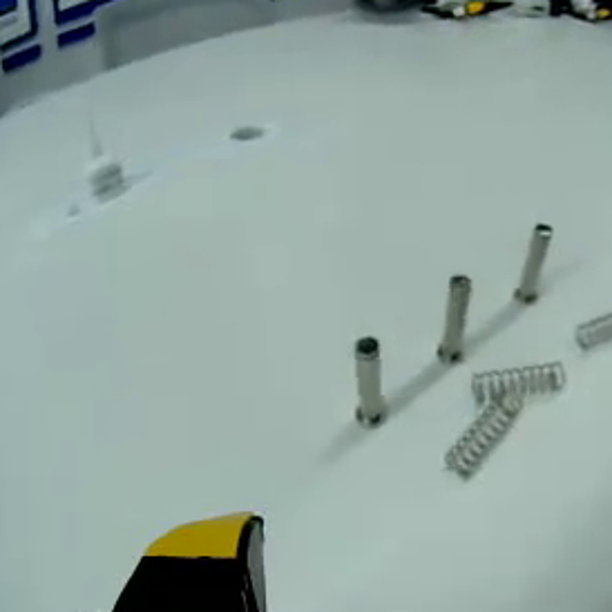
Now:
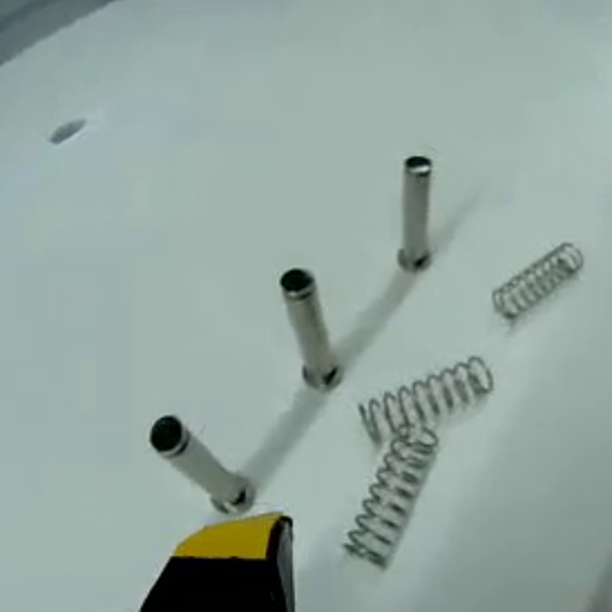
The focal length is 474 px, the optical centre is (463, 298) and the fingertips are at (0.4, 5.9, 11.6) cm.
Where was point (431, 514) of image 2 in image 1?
[506, 460]
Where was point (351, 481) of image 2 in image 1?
[457, 421]
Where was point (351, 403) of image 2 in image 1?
[468, 373]
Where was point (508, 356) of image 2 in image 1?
[578, 371]
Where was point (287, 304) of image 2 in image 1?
[449, 294]
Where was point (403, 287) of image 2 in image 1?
[514, 312]
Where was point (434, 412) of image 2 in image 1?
[522, 390]
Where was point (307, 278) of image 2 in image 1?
[466, 281]
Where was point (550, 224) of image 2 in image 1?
out of view
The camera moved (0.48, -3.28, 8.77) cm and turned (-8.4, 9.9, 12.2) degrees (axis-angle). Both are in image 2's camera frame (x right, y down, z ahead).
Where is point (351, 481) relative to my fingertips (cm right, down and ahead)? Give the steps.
Match in image 1: (457, 421)
Lens distortion: large, but it mostly cancels out here
Without the rotation = (457, 421) rotated by (8.4, -9.9, -12.2) degrees = (395, 358)
Shift in y = 358 - 481 = -123 px
Pixels from centre = 358 - 298 = 60 px
Depth = (focal length * move down - pixels from centre * move ahead) / shift = (474 * (-3.28) - 60 * 8.77) / (-123) = (-1554.72 - 526.2) / (-123) = -2080.92 / (-123) = 16.9 cm
Right of the camera: about -4.3 cm
Down from the camera: about 7.0 cm
Offset = (right, down, depth) - fingertips = (-4.3, 7.0, 16.9) - (0.4, 5.9, 11.6) = (-4.7, 1.1, 5.3) cm
Between the fingers? no
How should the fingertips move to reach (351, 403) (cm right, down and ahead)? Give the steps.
Match in image 1: (468, 373)
Lens distortion: small
Without the rotation = (468, 373) rotated by (8.4, -9.9, -12.2) degrees = (395, 310)
Shift in y = 310 - 403 = -93 px
Pixels from centre = 310 - 298 = 12 px
Depth = (focal length * move down - pixels from centre * move ahead) / shift = (474 * (-3.28) - 12 * 8.77) / (-93) = (-1554.72 - 105.24) / (-93) = -1659.96 / (-93) = 17.8 cm
Right of the camera: about -4.4 cm
Down from the camera: about 4.1 cm
Offset = (right, down, depth) - fingertips = (-4.4, 4.1, 17.8) - (0.4, 5.9, 11.6) = (-4.8, -1.8, 6.2) cm
Between the fingers? no
